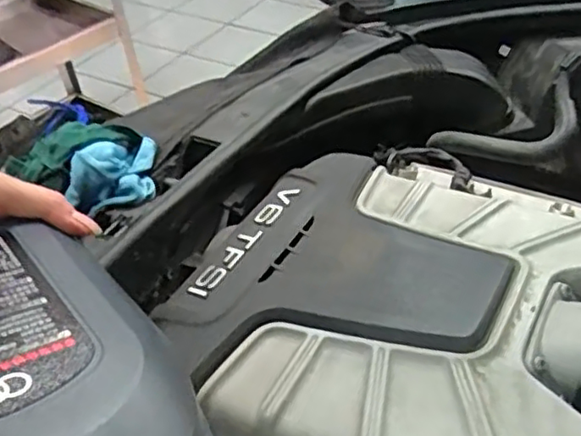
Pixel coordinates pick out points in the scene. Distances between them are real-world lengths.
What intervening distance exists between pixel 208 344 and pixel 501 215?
10.65 inches

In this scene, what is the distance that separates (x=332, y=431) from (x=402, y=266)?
15.2 cm

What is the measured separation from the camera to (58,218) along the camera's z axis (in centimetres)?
43.0

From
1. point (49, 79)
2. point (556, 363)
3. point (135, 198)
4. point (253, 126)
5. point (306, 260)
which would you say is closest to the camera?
point (556, 363)

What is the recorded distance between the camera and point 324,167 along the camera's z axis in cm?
61.3

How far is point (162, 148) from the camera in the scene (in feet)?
2.40

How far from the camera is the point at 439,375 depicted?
404 mm

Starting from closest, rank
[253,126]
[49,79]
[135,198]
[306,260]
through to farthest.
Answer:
1. [306,260]
2. [135,198]
3. [253,126]
4. [49,79]

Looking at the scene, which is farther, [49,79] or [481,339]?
[49,79]

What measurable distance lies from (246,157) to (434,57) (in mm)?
262

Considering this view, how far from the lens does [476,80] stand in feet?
2.55

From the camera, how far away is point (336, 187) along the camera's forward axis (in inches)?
23.15

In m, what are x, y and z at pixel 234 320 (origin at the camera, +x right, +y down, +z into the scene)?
(-0.041, 0.077, 0.472)

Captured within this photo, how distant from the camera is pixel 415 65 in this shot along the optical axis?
76.7 centimetres

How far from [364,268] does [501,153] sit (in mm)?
280

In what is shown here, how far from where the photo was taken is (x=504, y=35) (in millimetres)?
867

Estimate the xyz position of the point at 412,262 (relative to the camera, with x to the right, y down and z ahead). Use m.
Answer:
(0.096, 0.036, 0.490)

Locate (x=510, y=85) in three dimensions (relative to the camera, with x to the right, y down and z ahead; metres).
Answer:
(0.285, -0.170, 0.820)

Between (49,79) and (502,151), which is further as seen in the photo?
(49,79)

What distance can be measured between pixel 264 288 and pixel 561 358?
0.22m

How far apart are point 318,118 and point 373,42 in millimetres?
179

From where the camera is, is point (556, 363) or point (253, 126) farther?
point (253, 126)

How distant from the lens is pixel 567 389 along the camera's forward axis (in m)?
0.40
